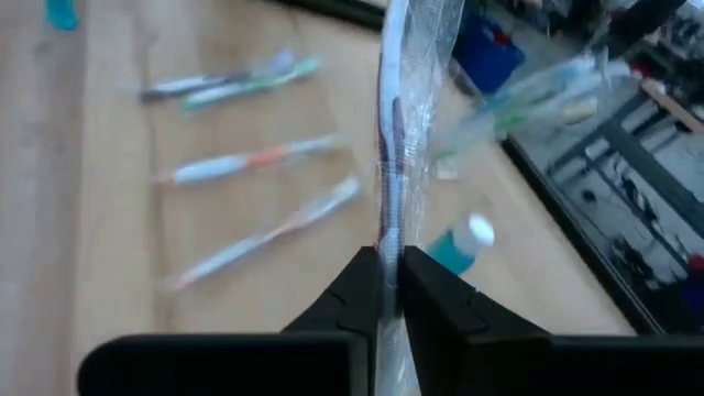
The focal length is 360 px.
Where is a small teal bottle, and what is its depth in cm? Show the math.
Pixel: (453, 249)
Opposite edges: (449, 227), (476, 255)
Size in the image = √((476 − 449)² + (255 − 227)²) = 39 px
True size ≈ 2.9 cm
Distance = focal length × true size / size in the image = 360 × 2.9 / 39 = 26.8 cm
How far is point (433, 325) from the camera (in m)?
0.072
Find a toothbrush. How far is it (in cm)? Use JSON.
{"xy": [213, 168], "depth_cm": 28.6}
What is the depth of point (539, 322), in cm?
37.0
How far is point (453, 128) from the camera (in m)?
0.415
